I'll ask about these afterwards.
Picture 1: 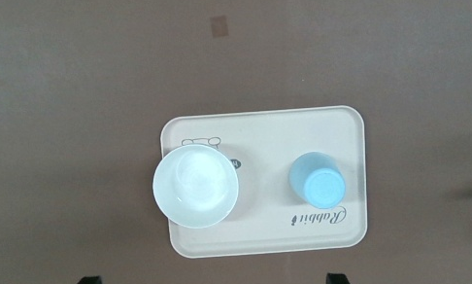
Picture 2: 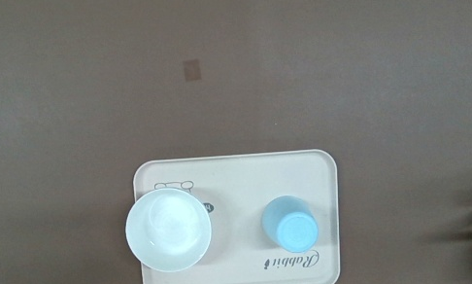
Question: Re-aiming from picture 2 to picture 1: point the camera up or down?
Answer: down

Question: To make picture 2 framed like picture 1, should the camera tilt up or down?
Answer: down

